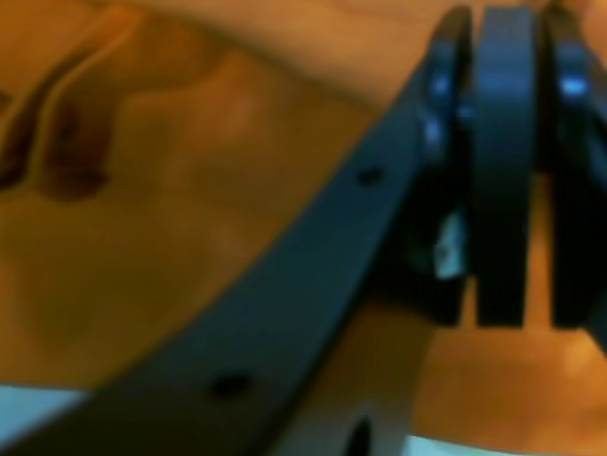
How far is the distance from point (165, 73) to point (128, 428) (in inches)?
5.48

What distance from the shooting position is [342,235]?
0.078 metres

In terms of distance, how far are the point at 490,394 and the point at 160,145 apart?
10.4 centimetres

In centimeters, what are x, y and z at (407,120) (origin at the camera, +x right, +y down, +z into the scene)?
(1.3, -1.3, 9.1)

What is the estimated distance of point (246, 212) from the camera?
0.610ft

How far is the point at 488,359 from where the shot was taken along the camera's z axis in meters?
0.189

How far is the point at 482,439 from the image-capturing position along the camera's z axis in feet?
0.651

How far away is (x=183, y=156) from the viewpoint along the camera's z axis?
191 millimetres

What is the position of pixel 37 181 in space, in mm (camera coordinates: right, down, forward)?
(-62, -13, 205)

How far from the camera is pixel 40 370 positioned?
217 millimetres

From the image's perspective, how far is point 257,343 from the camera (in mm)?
67

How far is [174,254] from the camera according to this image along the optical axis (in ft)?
0.643

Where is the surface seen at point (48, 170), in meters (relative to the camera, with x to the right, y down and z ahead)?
(-0.059, -0.015, 0.203)

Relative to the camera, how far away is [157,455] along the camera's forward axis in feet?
0.191
